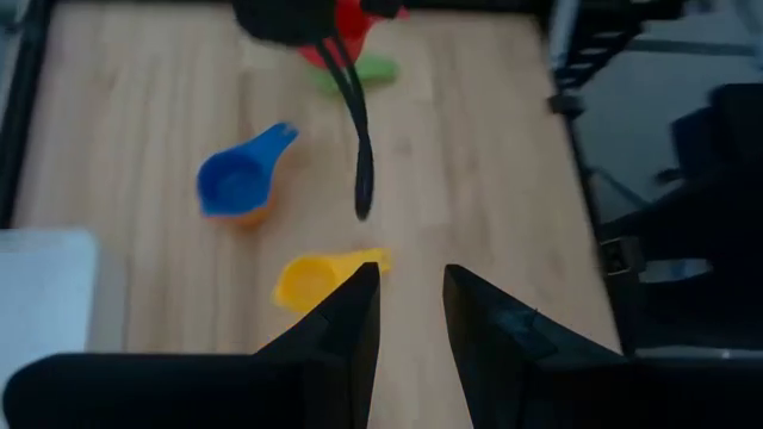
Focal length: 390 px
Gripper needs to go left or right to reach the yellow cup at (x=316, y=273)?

left

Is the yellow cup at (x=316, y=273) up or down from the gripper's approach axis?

down

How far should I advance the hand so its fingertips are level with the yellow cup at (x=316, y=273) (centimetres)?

approximately 30.5 centimetres

